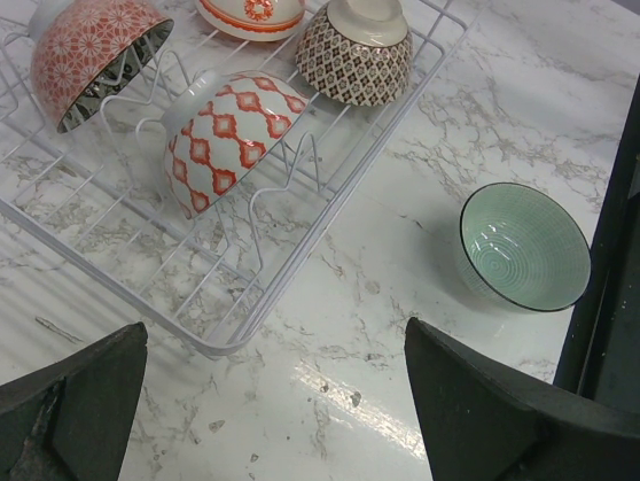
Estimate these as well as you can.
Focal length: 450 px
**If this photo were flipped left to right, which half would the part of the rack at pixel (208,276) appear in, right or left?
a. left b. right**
b

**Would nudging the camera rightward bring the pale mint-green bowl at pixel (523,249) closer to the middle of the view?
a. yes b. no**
a

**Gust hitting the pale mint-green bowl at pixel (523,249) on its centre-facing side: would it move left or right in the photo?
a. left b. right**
b

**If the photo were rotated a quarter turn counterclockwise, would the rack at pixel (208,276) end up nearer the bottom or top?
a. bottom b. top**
a

